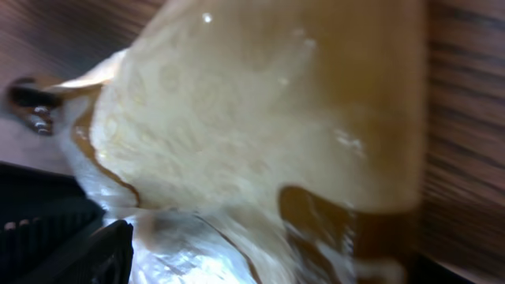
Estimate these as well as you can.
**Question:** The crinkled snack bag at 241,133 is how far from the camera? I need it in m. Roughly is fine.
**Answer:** 0.10 m

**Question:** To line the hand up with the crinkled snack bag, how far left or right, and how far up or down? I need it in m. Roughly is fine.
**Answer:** left by 0.00 m, then up by 0.03 m

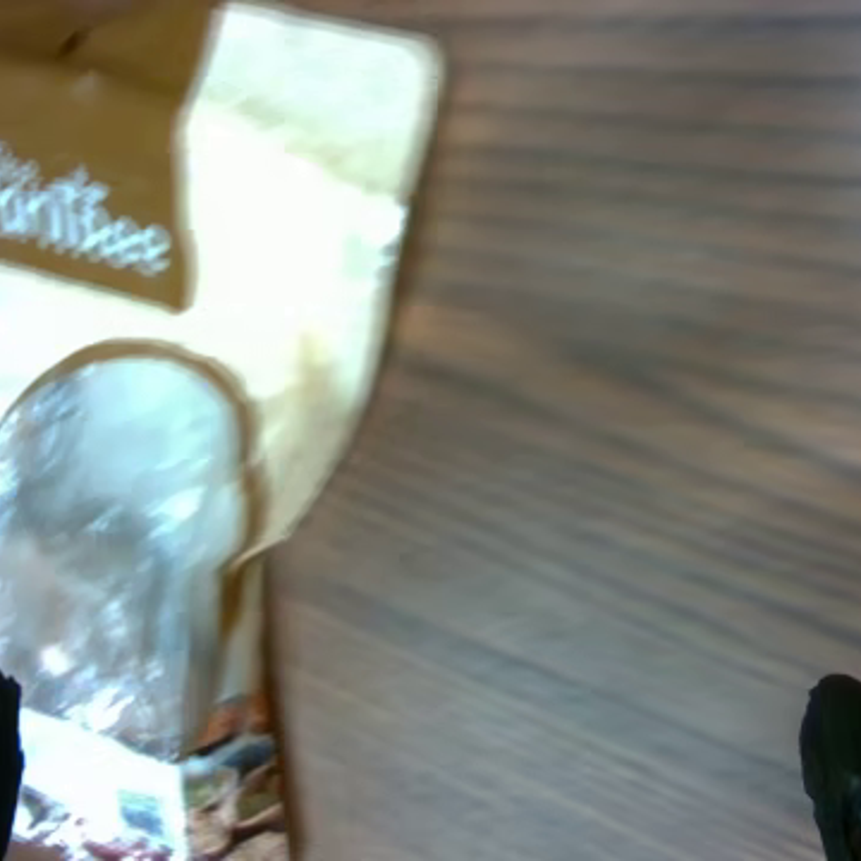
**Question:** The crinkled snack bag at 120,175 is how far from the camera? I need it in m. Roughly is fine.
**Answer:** 0.16 m

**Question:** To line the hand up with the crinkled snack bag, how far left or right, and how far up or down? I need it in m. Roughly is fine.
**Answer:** left by 0.06 m, then up by 0.05 m

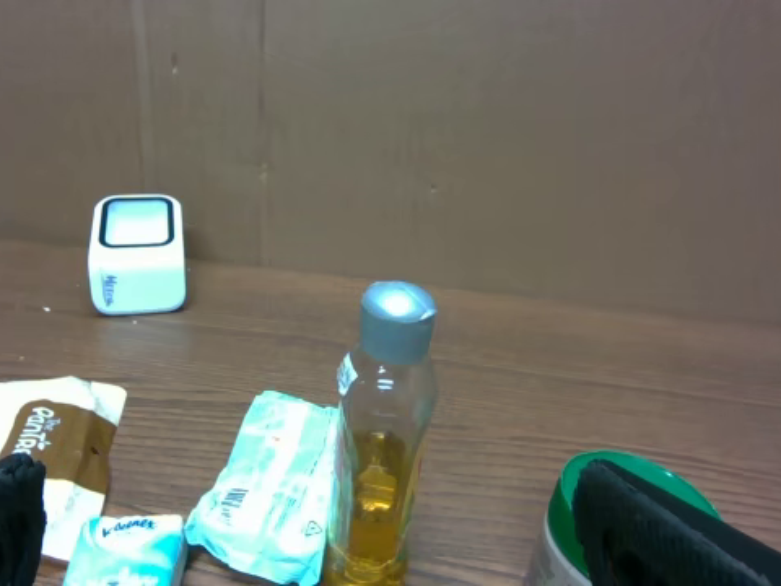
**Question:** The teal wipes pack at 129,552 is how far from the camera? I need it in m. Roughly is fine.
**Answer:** 0.26 m

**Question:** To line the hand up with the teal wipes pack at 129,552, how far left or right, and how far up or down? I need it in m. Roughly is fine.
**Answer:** left by 0.09 m, then down by 0.15 m

